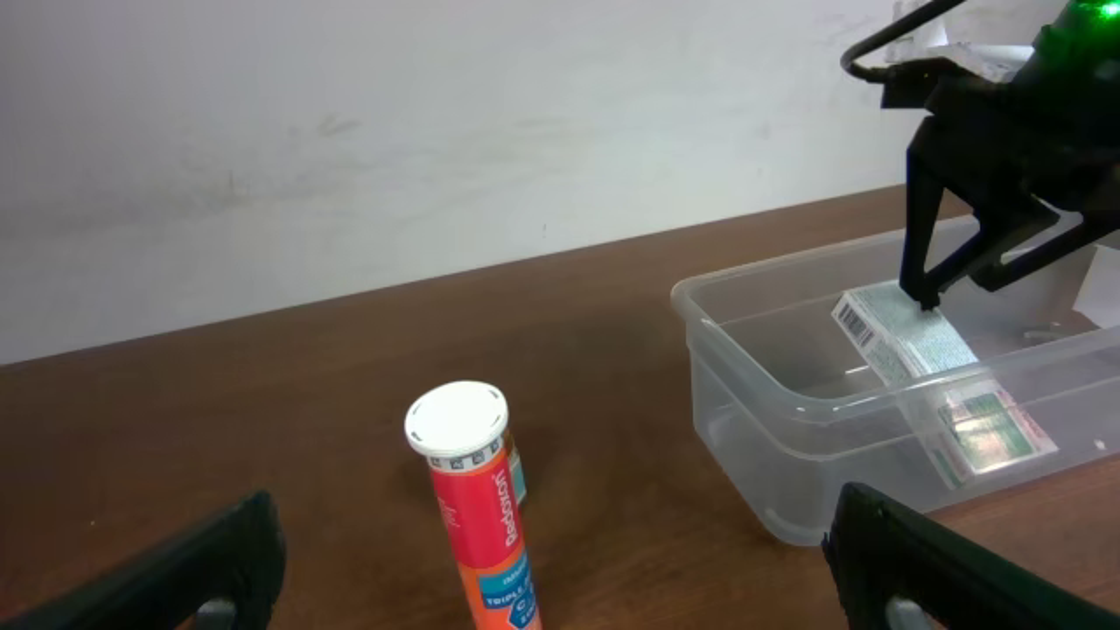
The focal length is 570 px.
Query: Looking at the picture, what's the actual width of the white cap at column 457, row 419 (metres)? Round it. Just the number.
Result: 0.03
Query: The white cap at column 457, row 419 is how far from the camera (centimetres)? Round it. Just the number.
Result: 18
